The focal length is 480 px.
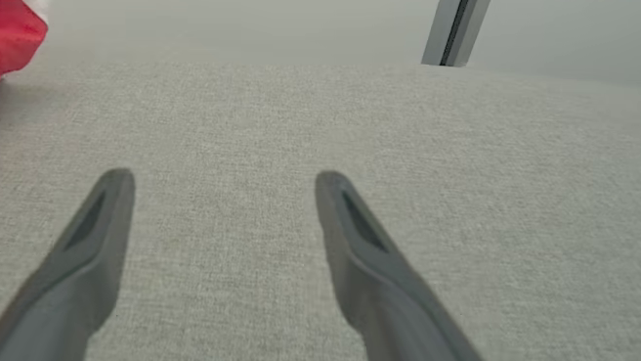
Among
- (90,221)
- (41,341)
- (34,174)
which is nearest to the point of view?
(41,341)

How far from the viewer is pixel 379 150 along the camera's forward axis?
298mm

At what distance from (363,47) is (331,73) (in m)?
0.37

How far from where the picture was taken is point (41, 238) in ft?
0.68

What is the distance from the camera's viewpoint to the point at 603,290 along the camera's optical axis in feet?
0.77

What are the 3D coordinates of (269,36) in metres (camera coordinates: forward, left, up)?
(0.712, 0.077, 0.217)

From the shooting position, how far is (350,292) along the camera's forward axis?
0.279 ft

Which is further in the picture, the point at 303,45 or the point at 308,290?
the point at 303,45

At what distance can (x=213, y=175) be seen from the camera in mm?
257

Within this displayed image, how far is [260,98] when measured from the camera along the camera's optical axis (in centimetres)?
33.6

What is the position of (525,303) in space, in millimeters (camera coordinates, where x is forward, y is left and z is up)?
(222, -85, -52)

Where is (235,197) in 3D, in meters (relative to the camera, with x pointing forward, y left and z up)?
(0.245, 0.044, -0.009)

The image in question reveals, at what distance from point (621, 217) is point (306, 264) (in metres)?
0.17

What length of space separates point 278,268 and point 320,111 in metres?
0.15

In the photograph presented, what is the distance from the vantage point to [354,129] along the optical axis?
0.31 m

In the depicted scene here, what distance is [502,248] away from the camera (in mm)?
245

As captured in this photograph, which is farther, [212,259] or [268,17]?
[268,17]

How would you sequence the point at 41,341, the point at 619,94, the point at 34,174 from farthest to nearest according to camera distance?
the point at 619,94 > the point at 34,174 > the point at 41,341

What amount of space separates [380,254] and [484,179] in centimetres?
21.9

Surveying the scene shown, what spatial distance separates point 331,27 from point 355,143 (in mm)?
461

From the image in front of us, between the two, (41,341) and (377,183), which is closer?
(41,341)

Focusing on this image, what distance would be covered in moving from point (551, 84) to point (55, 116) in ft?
1.26

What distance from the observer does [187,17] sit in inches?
26.87
